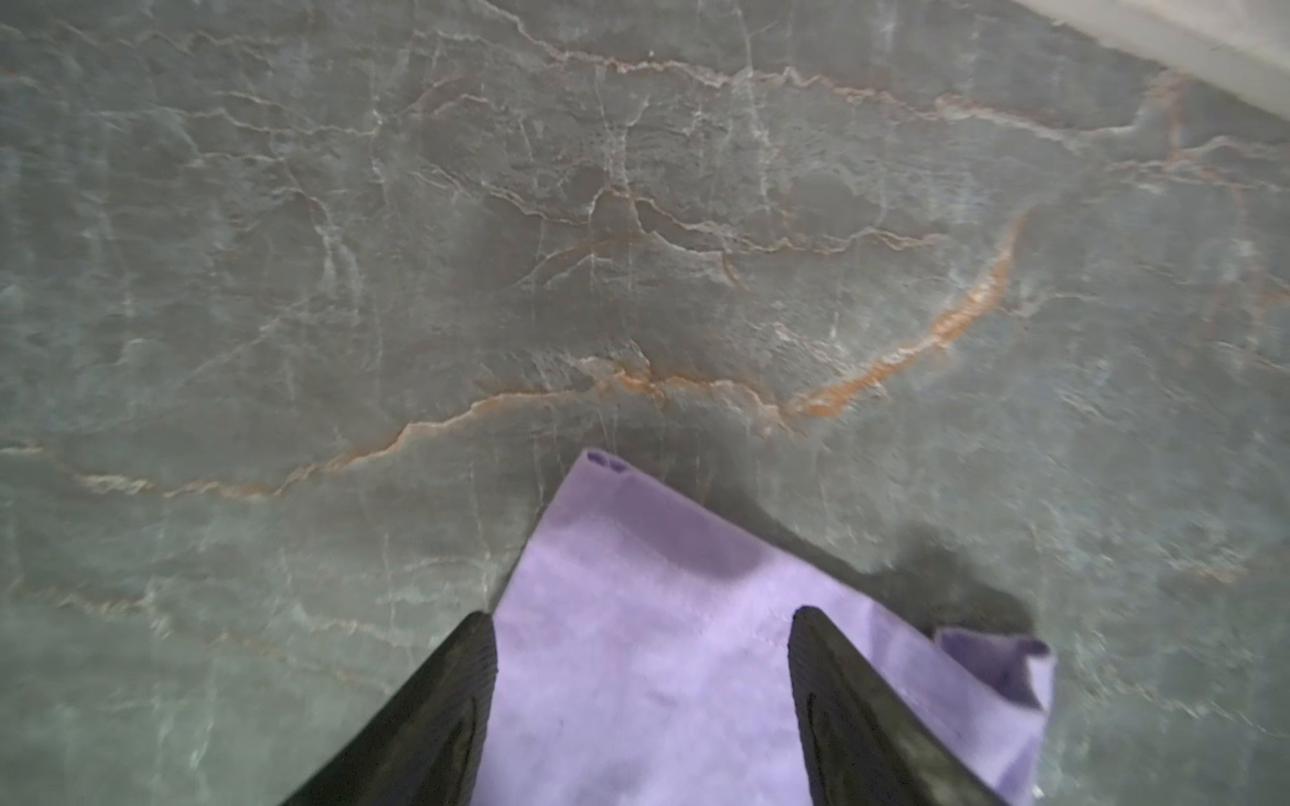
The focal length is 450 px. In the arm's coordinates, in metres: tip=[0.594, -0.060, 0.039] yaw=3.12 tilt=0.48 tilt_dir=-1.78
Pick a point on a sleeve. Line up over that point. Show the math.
Sleeve: at (664, 663)
Where the gripper would land: (632, 599)
Gap right in the picture ≈ 0.008 m
Gap up in the picture ≈ -0.016 m
Picture right, in the arm's axes = (cos(yaw), sin(yaw)) = (cos(3.12), sin(3.12)) = (-1.000, 0.022)
Picture up, in the arm's axes = (-sin(yaw), cos(yaw)) = (-0.022, -1.000)
Move = gap right × picture right + gap up × picture up = 0.008 × (-1.000, 0.022) + (-0.016) × (-0.022, -1.000) = (-0.008, 0.016) m
Goal = tip + move = (0.594, -0.060) + (-0.008, 0.016) = (0.586, -0.044) m
Length of the move = √((-0.008)² + 0.016²) = 0.018 m
Lined up to begin with (within 0.02 m)? 0.018 < 0.02, so yes
